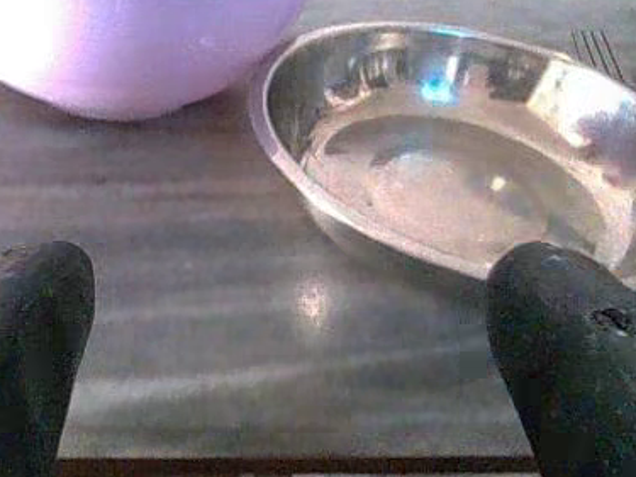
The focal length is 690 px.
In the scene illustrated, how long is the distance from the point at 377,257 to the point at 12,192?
0.347 ft

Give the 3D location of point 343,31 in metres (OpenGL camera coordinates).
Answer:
(0.008, 0.071, -0.237)

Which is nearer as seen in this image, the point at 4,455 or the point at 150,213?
the point at 4,455

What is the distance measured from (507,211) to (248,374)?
108 mm

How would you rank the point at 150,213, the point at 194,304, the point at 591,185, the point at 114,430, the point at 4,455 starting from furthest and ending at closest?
the point at 591,185 > the point at 150,213 > the point at 194,304 > the point at 114,430 > the point at 4,455

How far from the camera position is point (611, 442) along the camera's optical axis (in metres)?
0.07

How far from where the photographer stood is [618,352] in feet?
0.24

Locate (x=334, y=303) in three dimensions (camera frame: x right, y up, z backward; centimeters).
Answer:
(0.4, -1.7, -18.0)

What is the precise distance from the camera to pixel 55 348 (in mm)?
82

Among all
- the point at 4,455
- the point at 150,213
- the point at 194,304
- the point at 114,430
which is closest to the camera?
the point at 4,455

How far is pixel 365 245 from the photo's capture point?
0.576 ft

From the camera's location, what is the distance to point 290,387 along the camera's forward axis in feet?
0.52

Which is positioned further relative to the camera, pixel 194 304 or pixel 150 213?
pixel 150 213

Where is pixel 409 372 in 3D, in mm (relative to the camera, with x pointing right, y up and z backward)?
(22, -32, -167)

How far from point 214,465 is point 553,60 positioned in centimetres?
18.2

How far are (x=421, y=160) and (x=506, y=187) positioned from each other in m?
0.03

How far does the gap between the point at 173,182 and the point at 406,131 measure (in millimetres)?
85

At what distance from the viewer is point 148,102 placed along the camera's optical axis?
0.669ft

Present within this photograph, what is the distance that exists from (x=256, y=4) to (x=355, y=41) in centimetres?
6.0

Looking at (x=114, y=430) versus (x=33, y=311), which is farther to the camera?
(x=114, y=430)

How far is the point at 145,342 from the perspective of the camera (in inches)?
6.25

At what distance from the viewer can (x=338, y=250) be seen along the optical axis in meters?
0.20

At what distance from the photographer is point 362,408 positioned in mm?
159
